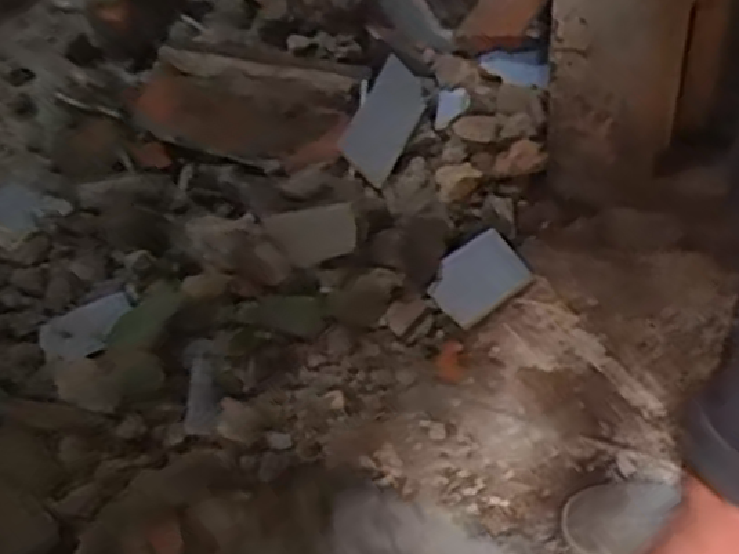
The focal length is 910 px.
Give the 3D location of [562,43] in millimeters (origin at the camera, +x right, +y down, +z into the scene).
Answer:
(240, -290, 1114)

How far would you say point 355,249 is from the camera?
1.212m

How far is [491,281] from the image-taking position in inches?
48.04

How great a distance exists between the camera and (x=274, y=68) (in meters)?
1.286

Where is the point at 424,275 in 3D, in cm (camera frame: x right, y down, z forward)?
(7.5, -0.2, 123.0)

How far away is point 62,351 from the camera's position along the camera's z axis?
1.165 metres

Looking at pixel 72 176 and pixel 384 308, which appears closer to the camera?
pixel 384 308

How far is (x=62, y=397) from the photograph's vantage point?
1046 millimetres

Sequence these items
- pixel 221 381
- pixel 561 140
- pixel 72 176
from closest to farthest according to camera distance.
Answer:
pixel 221 381, pixel 561 140, pixel 72 176

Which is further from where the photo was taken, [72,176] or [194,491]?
[72,176]

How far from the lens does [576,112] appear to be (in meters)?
1.160

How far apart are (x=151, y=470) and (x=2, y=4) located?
1359mm

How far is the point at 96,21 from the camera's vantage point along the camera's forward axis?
60.73 inches

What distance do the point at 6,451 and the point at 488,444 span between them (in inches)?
20.80

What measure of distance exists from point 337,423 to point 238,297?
208 mm

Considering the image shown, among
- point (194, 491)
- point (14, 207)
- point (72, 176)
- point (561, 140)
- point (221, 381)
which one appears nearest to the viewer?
point (194, 491)

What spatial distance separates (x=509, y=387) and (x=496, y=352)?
0.188ft

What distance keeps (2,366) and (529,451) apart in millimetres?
636

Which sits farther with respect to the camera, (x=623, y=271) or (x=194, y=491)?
(x=623, y=271)

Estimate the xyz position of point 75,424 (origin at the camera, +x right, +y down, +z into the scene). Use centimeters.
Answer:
(-32.6, 16.4, 102.6)

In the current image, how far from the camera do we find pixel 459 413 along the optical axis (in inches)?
41.99

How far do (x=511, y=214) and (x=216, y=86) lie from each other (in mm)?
457

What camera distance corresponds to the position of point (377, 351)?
1.127 m
